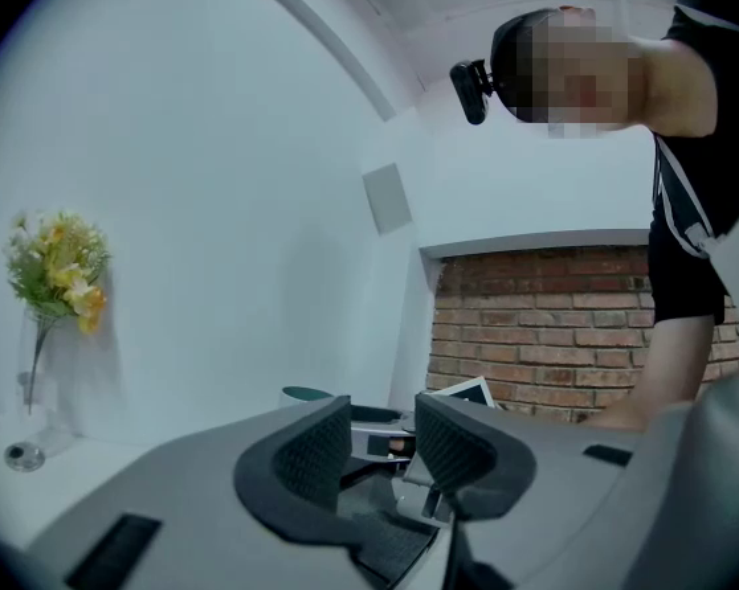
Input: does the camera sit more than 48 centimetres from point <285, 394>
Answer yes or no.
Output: no
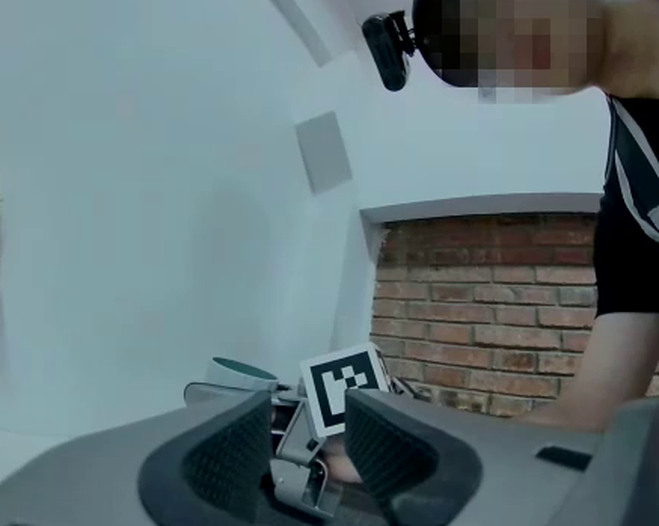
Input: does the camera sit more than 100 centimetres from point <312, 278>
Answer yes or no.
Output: no
